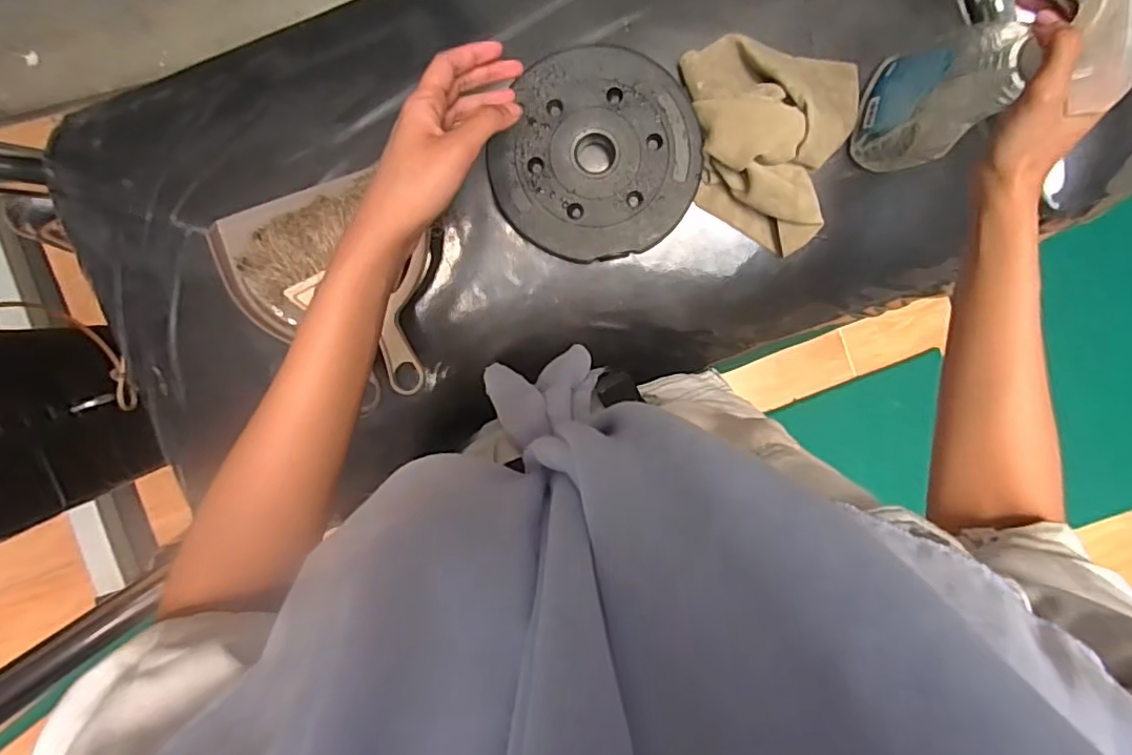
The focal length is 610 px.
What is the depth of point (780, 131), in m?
0.464
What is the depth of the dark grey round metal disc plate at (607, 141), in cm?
49.3
